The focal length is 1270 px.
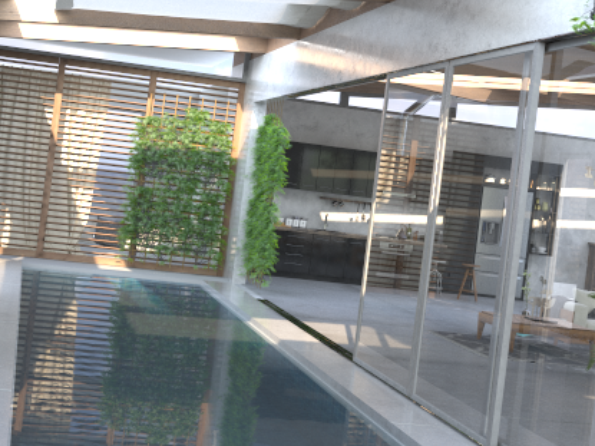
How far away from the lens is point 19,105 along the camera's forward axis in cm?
1978

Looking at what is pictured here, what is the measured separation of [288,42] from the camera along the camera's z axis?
55.7 feet

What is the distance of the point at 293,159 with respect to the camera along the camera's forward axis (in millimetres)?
21598

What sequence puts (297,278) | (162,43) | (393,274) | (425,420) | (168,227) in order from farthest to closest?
(297,278) > (168,227) > (162,43) > (393,274) > (425,420)

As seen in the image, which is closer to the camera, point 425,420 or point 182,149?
point 425,420

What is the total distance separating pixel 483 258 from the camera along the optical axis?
894cm

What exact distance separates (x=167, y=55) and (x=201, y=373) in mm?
9918

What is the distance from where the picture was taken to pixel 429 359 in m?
9.86

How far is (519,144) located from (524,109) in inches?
9.2

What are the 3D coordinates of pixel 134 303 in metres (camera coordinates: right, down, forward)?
(-1.96, 0.96, 15.34)

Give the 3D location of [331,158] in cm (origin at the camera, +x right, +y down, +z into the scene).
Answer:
(59, -111, 2173)

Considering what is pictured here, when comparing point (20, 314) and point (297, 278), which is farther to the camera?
point (297, 278)

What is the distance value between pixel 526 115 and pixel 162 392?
341 centimetres

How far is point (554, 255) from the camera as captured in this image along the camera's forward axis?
26.1 ft

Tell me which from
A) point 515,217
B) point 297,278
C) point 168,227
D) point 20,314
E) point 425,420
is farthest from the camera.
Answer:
point 297,278

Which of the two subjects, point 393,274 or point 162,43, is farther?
point 162,43

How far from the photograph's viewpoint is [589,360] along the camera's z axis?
7.33 metres

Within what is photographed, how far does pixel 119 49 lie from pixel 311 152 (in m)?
3.94

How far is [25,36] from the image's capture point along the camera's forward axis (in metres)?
17.9

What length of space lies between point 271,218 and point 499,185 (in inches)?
362

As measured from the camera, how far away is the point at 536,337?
8.10m

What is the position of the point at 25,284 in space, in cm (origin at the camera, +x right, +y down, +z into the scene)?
(-340, 77, 1597)

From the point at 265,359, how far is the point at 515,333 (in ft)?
12.9
